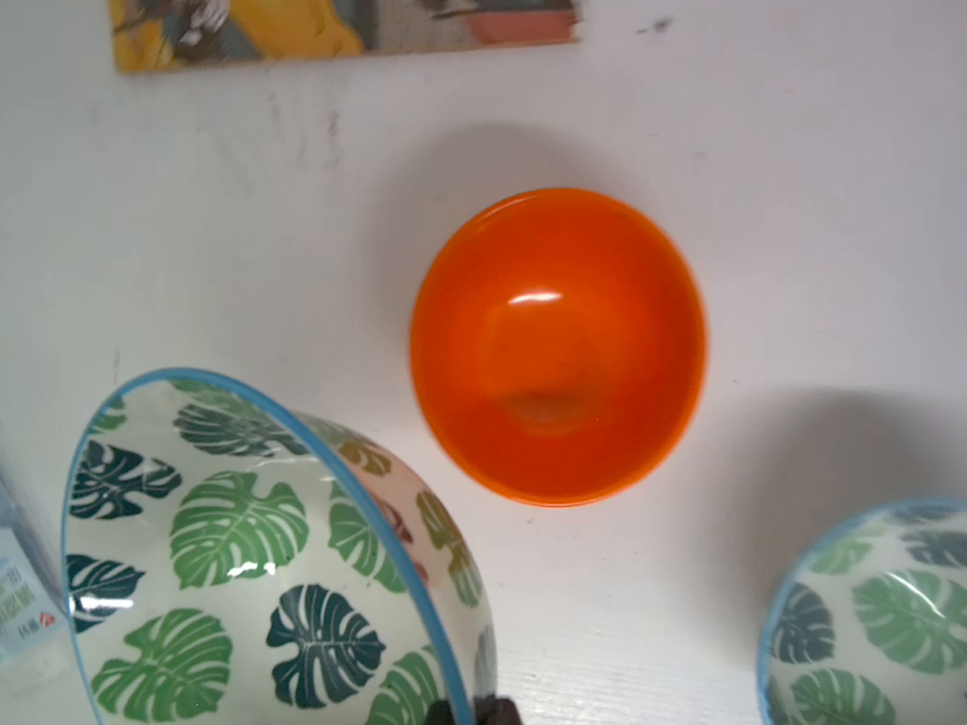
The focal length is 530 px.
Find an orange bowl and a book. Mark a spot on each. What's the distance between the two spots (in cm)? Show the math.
Orange bowl: at (557, 315), depth ≈ 24.3 cm
Book: at (198, 9), depth ≈ 25.8 cm
Offset in the image plane ≈ 22.3 cm
Depth offset = 25.8 - 24.3 = 1.5 cm
Distance = √(offset in the image plane² + depth offset²) = √(22.3² + 1.5²) = 22.4 cm
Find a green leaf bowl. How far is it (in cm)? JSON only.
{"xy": [936, 674], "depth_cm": 21.9}
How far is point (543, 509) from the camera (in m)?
0.259
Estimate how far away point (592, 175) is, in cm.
25.1
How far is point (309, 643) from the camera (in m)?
0.151
